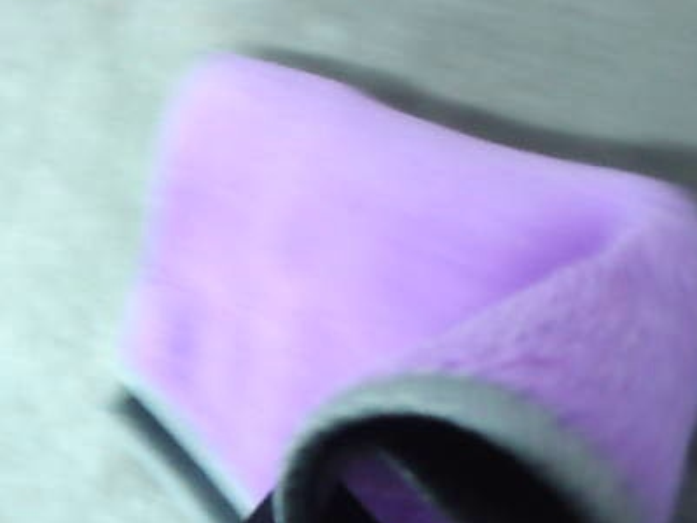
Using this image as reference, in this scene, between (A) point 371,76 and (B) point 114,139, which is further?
(B) point 114,139

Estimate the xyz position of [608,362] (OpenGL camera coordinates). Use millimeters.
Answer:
(33, -13, -103)

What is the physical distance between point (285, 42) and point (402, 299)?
0.361 ft

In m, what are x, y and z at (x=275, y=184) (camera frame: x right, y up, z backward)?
(-0.018, 0.019, -0.197)

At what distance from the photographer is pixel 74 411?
306mm

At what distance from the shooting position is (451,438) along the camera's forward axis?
0.382 feet

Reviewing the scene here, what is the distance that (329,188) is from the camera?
0.181 m

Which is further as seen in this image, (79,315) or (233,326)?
(79,315)

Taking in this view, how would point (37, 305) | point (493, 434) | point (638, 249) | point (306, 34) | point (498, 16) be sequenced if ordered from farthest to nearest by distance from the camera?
point (37, 305) → point (306, 34) → point (498, 16) → point (638, 249) → point (493, 434)

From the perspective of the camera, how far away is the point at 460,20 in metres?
0.187

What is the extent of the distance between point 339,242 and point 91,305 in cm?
17.0

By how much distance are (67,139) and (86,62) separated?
0.036 m

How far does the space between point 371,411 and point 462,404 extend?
1.1 cm

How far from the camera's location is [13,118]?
0.435m

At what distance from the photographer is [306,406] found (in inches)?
7.33

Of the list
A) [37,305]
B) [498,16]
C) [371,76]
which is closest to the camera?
[498,16]

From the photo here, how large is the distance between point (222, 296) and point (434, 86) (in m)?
0.080

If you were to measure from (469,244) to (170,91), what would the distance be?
178mm

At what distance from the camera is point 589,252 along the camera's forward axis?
0.132 meters

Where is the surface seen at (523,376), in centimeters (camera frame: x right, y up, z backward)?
(2.2, -1.4, -9.8)

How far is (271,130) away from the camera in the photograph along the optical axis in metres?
0.199

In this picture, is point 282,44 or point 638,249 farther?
point 282,44

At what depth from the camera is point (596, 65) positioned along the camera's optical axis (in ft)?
0.512
